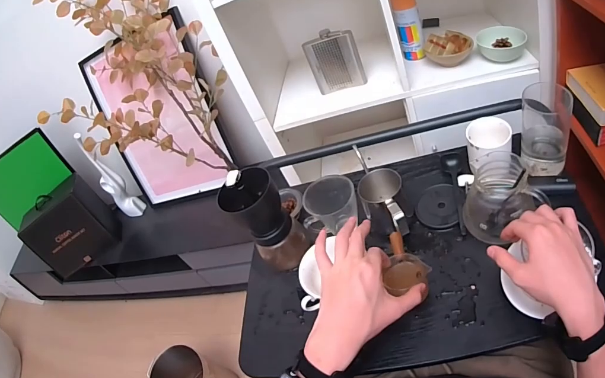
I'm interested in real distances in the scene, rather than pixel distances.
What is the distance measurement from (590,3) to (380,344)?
0.67 m

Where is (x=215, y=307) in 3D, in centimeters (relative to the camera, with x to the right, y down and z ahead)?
(-40.4, 53.8, 156.6)

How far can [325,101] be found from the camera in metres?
0.92

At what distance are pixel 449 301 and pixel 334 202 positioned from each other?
24.7 cm

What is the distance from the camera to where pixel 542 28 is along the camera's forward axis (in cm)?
64.3

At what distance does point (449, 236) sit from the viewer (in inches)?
21.41

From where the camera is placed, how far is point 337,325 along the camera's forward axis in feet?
1.28

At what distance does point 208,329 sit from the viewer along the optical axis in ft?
5.14

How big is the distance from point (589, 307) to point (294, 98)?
87.1 cm

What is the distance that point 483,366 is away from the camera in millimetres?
454

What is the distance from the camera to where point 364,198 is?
1.903 feet

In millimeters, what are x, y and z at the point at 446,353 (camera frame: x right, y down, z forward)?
(182, 222, 418)

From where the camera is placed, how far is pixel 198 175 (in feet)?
6.37

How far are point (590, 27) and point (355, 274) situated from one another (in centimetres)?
75.1

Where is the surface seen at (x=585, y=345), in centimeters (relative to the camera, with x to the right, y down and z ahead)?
(29.3, 17.9, 27.7)

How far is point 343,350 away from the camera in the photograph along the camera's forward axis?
375mm
